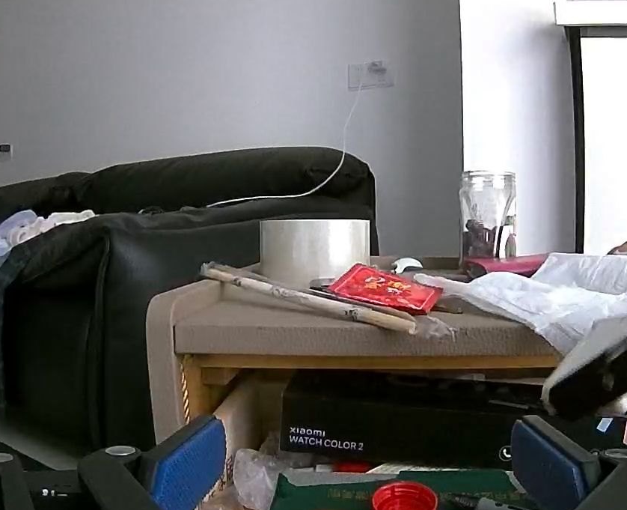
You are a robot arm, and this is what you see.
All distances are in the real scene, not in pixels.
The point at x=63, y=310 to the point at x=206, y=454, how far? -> 89.8 centimeters.
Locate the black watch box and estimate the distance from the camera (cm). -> x=375, y=426, 28.2 centimeters
